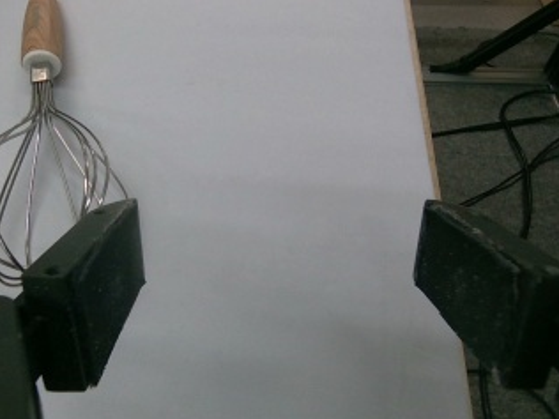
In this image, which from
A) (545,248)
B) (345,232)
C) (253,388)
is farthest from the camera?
(545,248)

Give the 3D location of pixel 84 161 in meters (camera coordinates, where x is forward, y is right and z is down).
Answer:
(0.179, -0.094, -0.023)

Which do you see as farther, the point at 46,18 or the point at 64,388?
the point at 46,18

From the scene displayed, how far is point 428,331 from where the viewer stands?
0.418 feet

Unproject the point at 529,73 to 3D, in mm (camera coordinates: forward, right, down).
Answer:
(1169, 735, -402)

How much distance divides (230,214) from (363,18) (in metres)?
0.164

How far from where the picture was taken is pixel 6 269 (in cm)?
14.7

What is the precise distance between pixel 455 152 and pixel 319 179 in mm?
984

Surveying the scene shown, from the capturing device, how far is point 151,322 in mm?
133

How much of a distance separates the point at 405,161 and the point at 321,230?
0.171 ft

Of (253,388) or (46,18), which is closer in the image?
(253,388)

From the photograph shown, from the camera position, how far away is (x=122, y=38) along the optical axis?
248 mm

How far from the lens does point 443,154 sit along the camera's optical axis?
40.83 inches

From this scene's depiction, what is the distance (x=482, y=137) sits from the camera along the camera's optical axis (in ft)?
3.475

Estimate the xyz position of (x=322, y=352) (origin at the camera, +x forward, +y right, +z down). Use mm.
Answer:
(125, 14, 46)

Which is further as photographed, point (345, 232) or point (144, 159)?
point (144, 159)

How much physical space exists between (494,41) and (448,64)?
0.127m

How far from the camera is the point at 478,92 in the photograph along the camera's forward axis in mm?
1159

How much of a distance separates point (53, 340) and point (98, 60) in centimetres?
21.8

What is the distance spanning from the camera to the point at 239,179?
16.9 centimetres

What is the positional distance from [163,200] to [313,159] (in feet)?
0.226

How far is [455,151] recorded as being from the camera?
3.406 ft

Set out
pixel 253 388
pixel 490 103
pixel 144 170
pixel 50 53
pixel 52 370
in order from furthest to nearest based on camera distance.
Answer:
pixel 490 103
pixel 50 53
pixel 144 170
pixel 253 388
pixel 52 370
